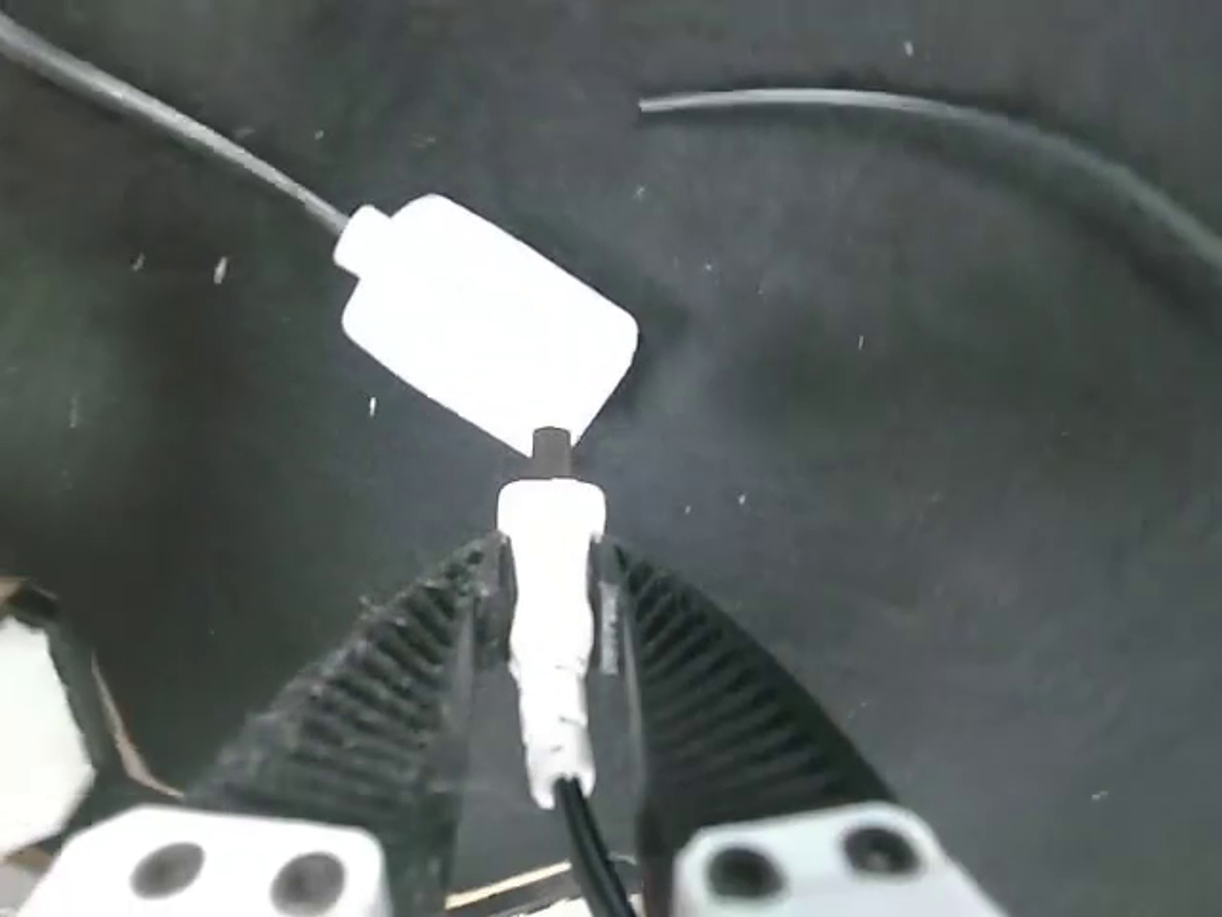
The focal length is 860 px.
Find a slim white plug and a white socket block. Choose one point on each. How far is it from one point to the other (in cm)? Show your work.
Slim white plug: at (548, 650), depth ~ 12.3 cm
White socket block: at (485, 323), depth ~ 15.7 cm
Difference in the image plane ~ 5.3 cm
Depth difference = 15.7 - 12.3 = 3.4 cm
Total distance = sqrt(difference in the image plane**2 + depth difference**2) = sqrt(5.3**2 + 3.4**2) = 6.3 cm
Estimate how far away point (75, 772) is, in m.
0.224
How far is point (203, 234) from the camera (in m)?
0.168
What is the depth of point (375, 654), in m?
0.102
